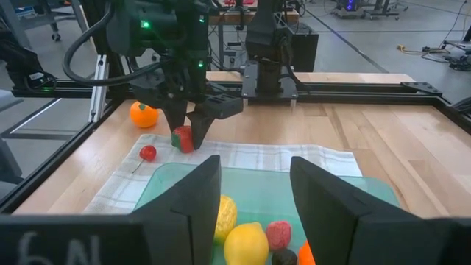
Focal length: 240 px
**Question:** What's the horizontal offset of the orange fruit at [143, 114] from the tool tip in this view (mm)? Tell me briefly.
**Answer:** Approximately 184 millimetres to the left.

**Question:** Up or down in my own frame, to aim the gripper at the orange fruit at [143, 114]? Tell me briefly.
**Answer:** It's down.

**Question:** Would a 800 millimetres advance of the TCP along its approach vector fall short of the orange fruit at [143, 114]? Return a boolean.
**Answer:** false

